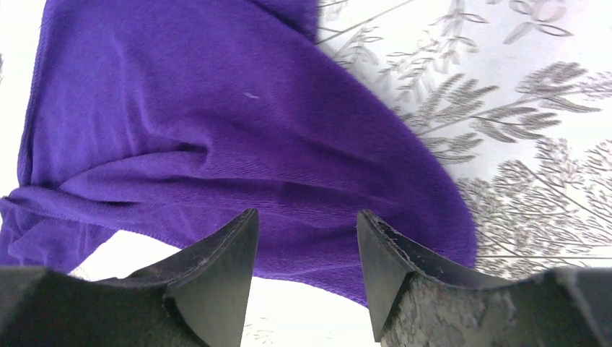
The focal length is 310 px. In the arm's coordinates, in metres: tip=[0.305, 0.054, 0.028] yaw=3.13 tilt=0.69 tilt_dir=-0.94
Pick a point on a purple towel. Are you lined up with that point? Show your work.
Purple towel: pixel (198, 121)
Where the gripper would land if lowered vertically: (327, 196)
Error right in the picture ≈ -0.083 m
Error up in the picture ≈ 0.035 m
Picture right, in the arm's axes = (cos(yaw), sin(yaw)) = (cos(3.13), sin(3.13)) = (-1.000, 0.012)
Picture up, in the arm's axes = (-sin(yaw), cos(yaw)) = (-0.012, -1.000)
Move = error right · picture right + error up · picture up = -0.083 · (-1.000, 0.012) + 0.035 · (-0.012, -1.000) = (0.083, -0.036) m
Target = tip + move = (0.305, 0.054) + (0.083, -0.036) = (0.388, 0.018) m
Length of the move = √(0.083² + (-0.036)²) = 0.090 m
Lined up (within 0.02 m)? 0.090 ≥ 0.02, so no
